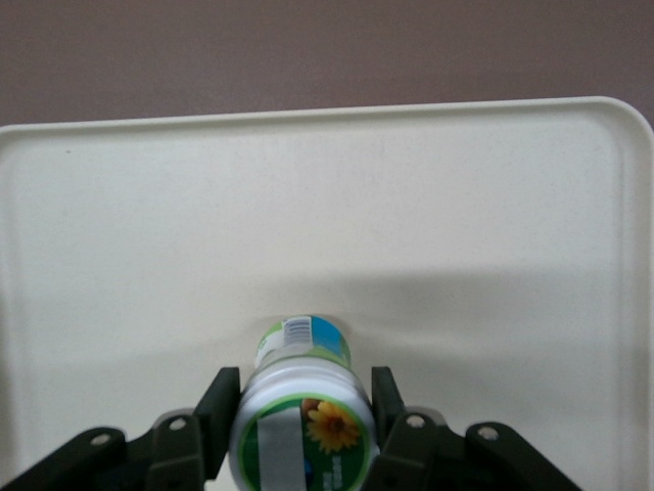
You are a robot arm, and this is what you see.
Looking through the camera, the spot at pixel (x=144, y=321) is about 235 millimeters away.
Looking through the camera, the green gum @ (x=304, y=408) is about 133 millimeters away.
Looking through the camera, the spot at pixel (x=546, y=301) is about 232 millimeters away.
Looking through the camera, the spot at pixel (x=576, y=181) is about 227 millimeters away.
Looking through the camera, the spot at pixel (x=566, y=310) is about 232 millimeters away.
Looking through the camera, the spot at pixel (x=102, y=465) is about 94 millimeters away.
